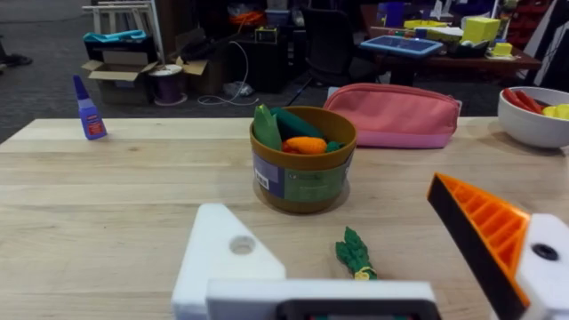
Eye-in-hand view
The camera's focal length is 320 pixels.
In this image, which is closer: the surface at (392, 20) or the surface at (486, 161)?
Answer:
surface at (486, 161)
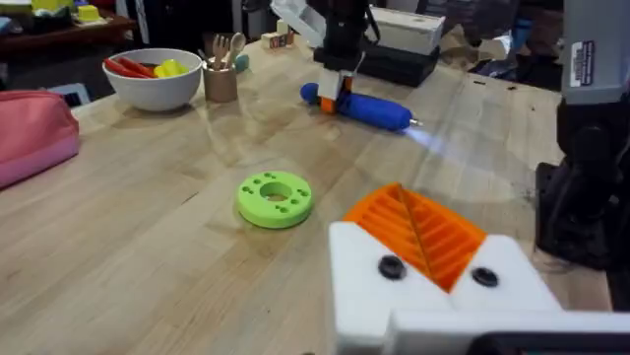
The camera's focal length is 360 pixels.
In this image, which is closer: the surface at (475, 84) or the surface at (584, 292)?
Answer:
surface at (584, 292)
